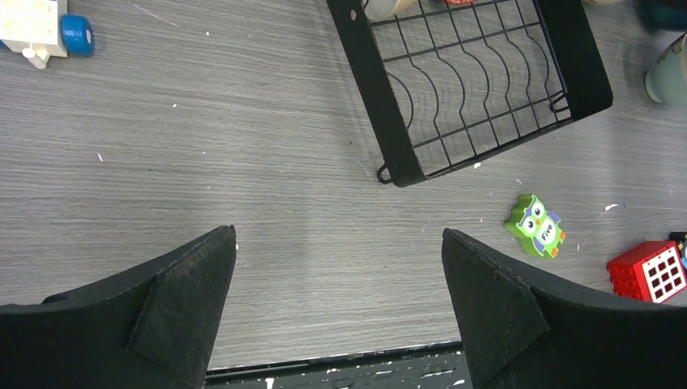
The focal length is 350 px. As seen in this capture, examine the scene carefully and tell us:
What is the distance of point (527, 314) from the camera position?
0.265ft

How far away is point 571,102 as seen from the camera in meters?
0.430

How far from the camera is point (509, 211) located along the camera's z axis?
0.410 meters

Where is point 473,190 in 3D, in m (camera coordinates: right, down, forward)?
(0.147, -0.008, 0.394)

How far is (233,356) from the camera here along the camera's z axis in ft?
0.946

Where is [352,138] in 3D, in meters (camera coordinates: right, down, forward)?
(0.009, -0.057, 0.347)

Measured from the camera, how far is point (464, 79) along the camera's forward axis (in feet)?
1.254

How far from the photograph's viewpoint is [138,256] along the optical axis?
27.1cm

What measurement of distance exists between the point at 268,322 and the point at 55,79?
0.254 m

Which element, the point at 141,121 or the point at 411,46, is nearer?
the point at 141,121

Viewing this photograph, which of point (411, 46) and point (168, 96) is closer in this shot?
point (168, 96)

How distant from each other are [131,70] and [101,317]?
28.0 centimetres

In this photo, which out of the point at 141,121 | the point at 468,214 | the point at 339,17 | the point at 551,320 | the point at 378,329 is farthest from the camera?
the point at 468,214

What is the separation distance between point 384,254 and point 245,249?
133 millimetres

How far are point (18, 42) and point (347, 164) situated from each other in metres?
0.258

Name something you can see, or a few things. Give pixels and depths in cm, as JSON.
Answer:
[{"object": "red block", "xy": [650, 270], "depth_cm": 43.9}, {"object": "owl", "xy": [536, 226], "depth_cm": 39.8}]

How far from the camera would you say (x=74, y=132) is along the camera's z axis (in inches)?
10.41

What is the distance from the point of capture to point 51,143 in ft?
0.848
